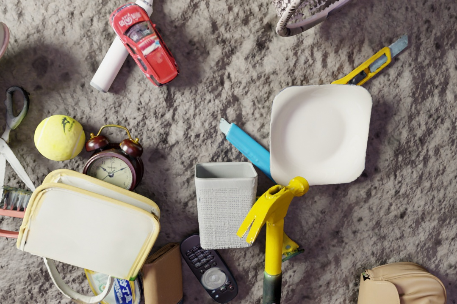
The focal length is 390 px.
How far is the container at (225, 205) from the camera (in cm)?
59.5
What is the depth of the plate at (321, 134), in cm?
61.4
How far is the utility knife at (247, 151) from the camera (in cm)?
62.3
